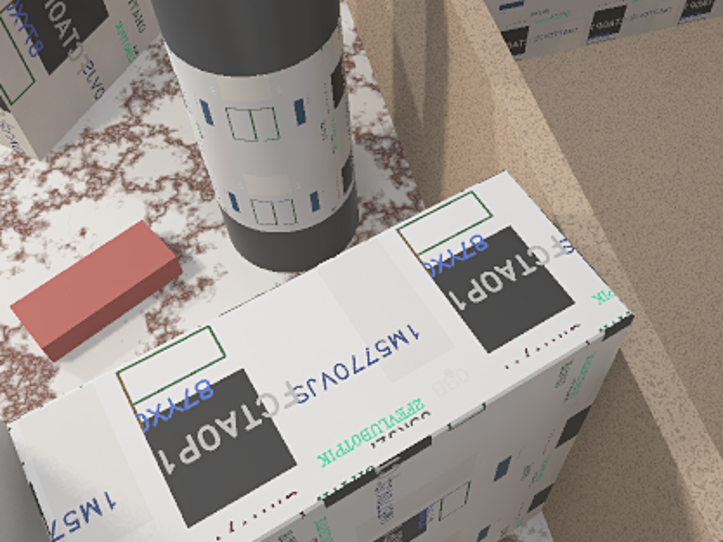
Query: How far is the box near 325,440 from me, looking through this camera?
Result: roughly 20.1 cm
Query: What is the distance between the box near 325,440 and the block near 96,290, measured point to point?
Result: roughly 27.1 cm
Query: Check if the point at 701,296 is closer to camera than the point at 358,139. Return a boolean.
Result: true
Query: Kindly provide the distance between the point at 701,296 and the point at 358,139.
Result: roughly 22.0 cm
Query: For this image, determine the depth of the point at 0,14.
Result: roughly 43.6 cm
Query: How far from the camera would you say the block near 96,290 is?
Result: roughly 43.7 cm
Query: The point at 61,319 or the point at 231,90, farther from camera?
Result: the point at 61,319
